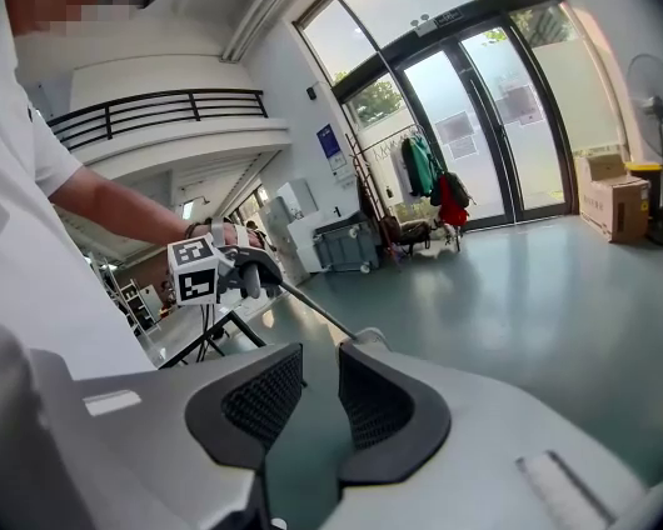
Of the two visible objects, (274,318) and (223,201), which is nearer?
(274,318)

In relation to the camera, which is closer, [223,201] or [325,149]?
[325,149]

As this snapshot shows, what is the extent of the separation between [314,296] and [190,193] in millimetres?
3296

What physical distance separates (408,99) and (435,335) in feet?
8.381

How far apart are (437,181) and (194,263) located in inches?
88.06

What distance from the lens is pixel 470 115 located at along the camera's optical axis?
4.903ft

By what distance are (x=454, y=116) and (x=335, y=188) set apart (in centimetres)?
184.9

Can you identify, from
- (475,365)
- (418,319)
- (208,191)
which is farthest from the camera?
(208,191)

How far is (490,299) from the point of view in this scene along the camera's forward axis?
110.0 centimetres

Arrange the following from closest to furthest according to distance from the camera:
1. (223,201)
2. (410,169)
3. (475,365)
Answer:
(475,365) → (410,169) → (223,201)

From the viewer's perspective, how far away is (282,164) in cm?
315.0

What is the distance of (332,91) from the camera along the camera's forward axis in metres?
2.151

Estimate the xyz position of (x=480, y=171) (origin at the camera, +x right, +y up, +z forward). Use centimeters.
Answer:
(175.5, 105.3, 174.8)

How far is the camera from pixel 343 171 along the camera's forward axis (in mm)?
2536

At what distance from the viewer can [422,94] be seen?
65.53 inches

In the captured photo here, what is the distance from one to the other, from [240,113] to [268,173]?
1.295m

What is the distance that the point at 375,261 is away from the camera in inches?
94.12

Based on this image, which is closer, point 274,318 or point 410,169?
point 410,169

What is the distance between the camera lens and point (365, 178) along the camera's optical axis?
228.3cm

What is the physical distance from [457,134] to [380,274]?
1909mm

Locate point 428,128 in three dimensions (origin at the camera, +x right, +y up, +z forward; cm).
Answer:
(119.0, 162.4, 183.2)

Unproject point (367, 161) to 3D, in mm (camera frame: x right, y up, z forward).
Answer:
(477, 1338, 2255)

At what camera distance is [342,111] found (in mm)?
2244
